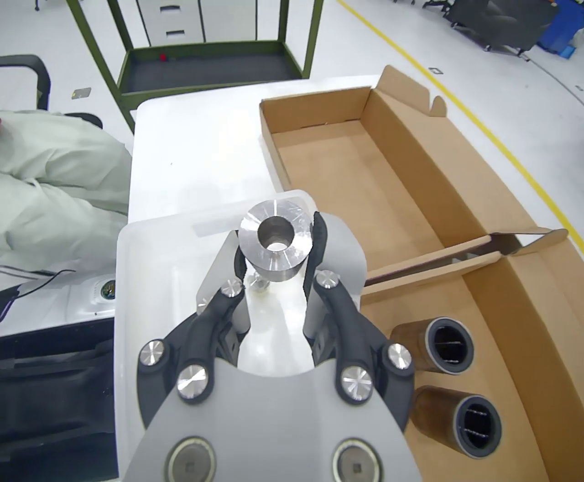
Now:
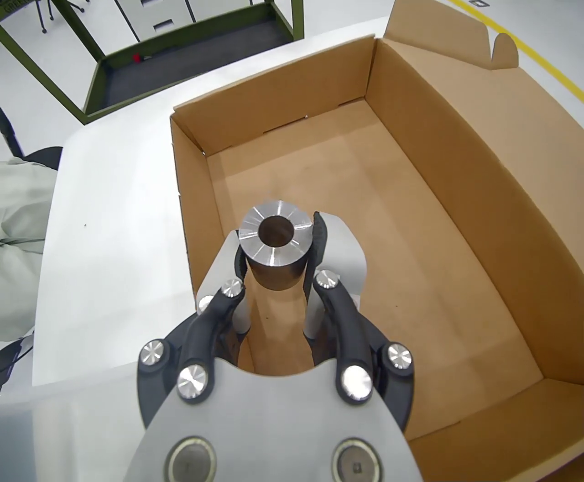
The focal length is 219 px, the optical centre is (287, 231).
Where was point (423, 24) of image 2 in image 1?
[395, 86]
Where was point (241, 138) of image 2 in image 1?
[288, 128]
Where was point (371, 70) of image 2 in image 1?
[366, 105]
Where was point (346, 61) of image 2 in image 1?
[355, 97]
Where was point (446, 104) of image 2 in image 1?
[404, 125]
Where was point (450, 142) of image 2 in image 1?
[404, 143]
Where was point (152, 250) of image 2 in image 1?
[229, 183]
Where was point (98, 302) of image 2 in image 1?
[189, 210]
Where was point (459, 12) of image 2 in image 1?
[415, 82]
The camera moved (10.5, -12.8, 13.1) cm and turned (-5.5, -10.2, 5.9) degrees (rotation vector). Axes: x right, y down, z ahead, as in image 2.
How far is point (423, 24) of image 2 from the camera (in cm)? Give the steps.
Same point in image 1: (395, 86)
Lens distortion: too large to triangulate
Depth ≈ 20.3 cm
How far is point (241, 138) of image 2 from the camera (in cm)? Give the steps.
Same point in image 1: (288, 128)
Lens distortion: small
Corrected for the turn = (288, 128) rotated by (5.5, 10.2, -5.9) degrees = (316, 98)
Disparity in x = 316 - 241 = 75 px
Pixels from centre = 316 - 287 = 29 px
Depth = (focal length * move right - pixels from centre * move ahead) / disparity = (219 * 10.5 - 29 * 13.1) / 75 = (2299.5 - 379.9) / 75 = 1919.6 / 75 = 25.6 cm
